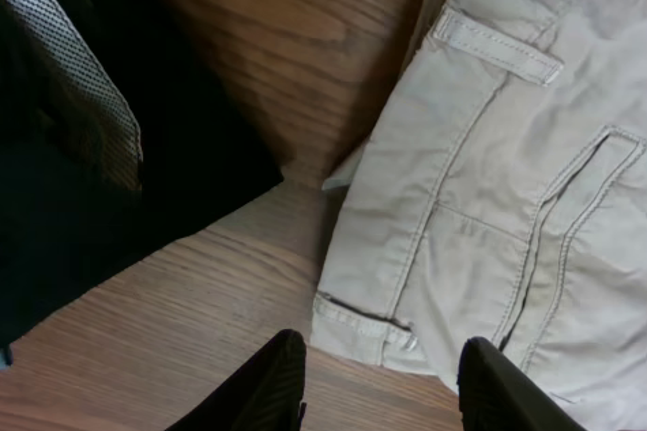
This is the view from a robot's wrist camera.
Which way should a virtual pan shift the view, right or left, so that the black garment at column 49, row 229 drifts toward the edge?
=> right
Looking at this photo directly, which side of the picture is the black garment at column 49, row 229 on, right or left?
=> left
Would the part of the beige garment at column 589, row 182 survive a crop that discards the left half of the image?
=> yes
